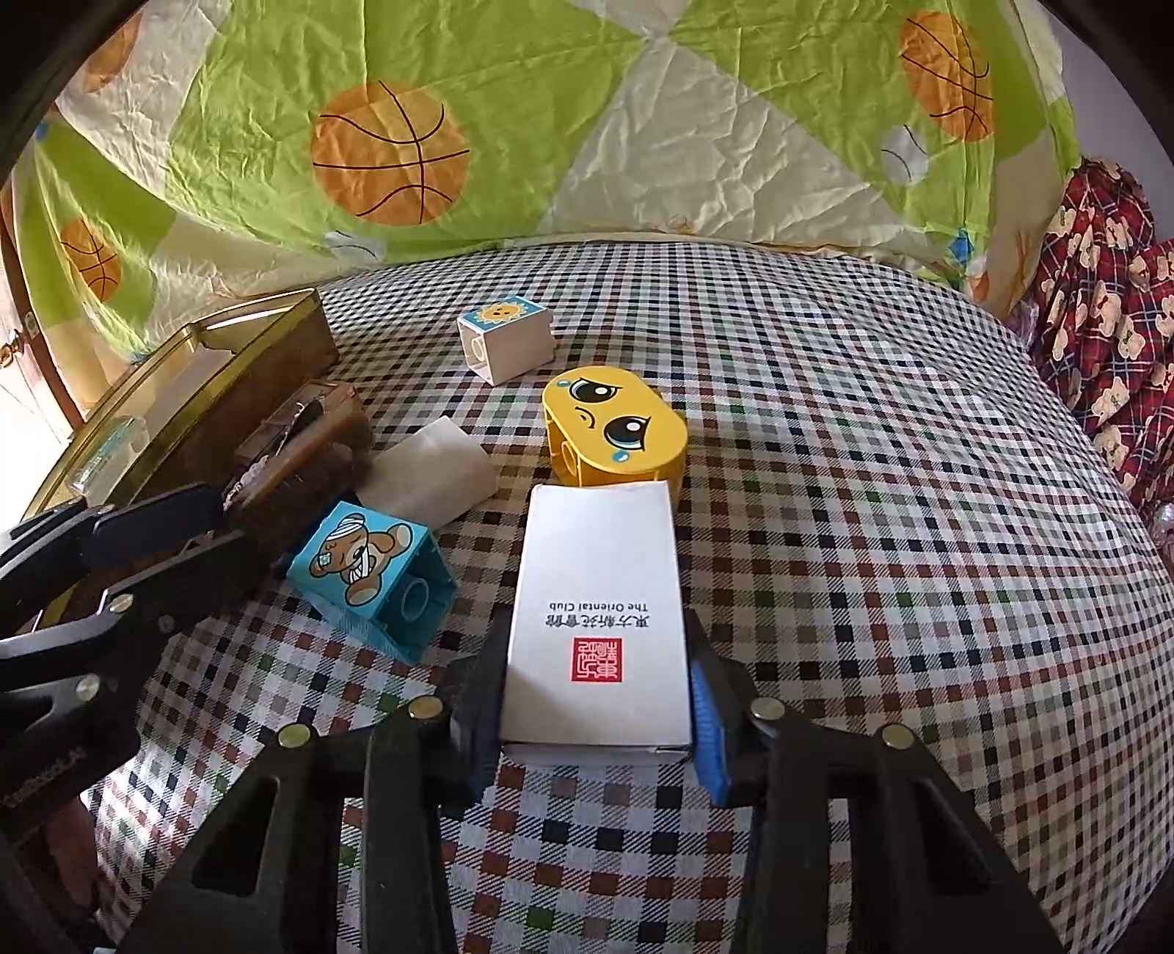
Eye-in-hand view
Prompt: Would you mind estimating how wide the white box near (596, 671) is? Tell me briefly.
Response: Best guess: 39 mm.

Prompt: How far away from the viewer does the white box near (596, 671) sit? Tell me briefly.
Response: Estimated at 93 mm.

